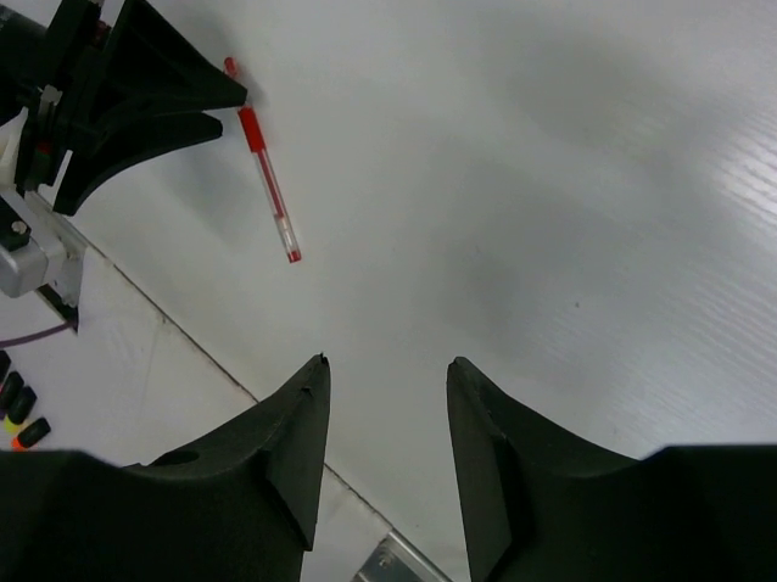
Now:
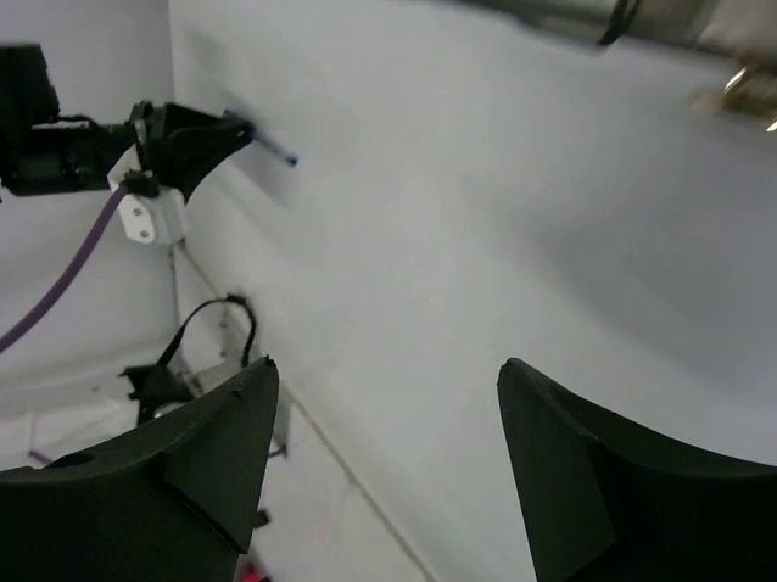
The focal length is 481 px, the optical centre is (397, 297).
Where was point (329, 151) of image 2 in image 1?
out of view
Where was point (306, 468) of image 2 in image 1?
[104, 330]
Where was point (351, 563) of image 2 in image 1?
[162, 430]
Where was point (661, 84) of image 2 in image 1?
out of view
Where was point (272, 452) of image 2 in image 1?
[56, 329]
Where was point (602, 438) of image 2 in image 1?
on the gripper
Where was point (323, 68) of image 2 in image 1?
out of view
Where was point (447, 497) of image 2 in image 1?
[282, 287]
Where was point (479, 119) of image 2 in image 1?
out of view
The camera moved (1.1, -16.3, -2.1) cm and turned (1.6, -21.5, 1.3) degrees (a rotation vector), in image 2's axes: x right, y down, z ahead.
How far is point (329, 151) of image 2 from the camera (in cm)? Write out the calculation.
Same point in image 1: out of view, so can't triangulate
Estimated depth ≈ 40.3 cm
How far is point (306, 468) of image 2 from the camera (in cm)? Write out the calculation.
Same point in image 1: (104, 330)
Lens distortion: small
With the camera's turn undone = (104, 330) rotated by (-1.6, 21.5, -1.3) degrees = (314, 342)
Disparity in y = 342 - 468 = -126 px
Pixels from centre = 342 - 297 = 45 px
Depth = (focal length × move down - pixels from centre × move ahead) / disparity = (481 × (-16.3) - 45 × (-2.1)) / (-126) = (-7840.3 - (-94.5)) / (-126) = -7745.8 / (-126) = 61.5 cm
